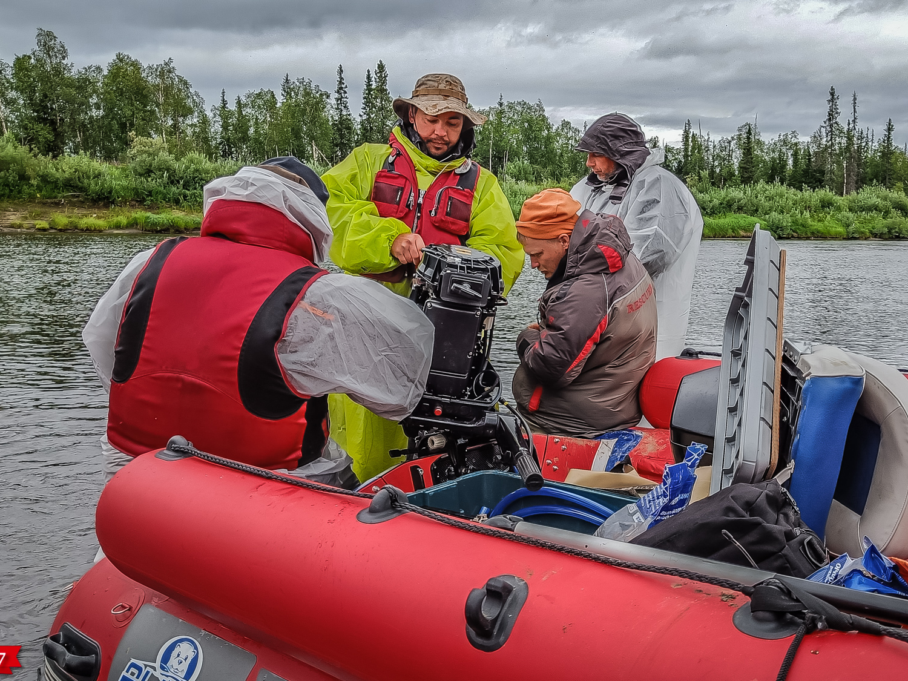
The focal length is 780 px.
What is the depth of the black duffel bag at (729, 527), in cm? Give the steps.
Edge pixels: (652, 527), (827, 563)
Physical size ≈ 34.2 cm
Size in the image = √((827 − 652)² + (563 − 527)²) = 179 px
Depth = focal length × physical size ÷ size in the image = 780 × 34.2 ÷ 179 = 149.0 cm
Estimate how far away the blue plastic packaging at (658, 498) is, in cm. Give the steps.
Edge pixels: (604, 537), (706, 446)
Physical size ≈ 31.6 cm
Size in the image = √((706 − 604)² + (537 − 446)²) = 137 px
Depth = focal length × physical size ÷ size in the image = 780 × 31.6 ÷ 137 = 179.9 cm
